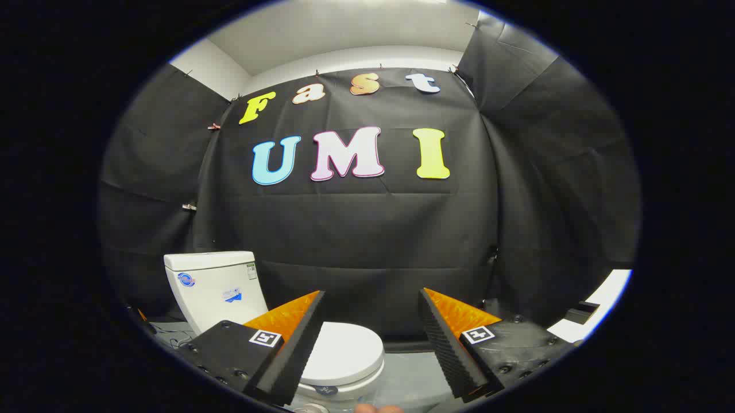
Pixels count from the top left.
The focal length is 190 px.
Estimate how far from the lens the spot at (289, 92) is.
~105.9 centimetres
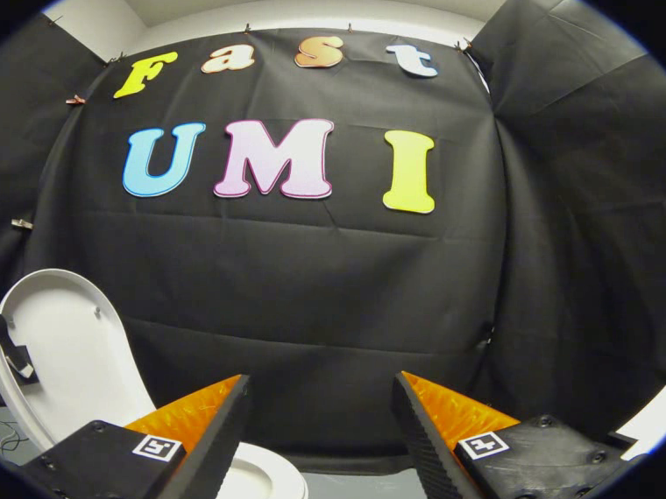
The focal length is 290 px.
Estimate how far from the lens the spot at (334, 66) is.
~93.8 centimetres
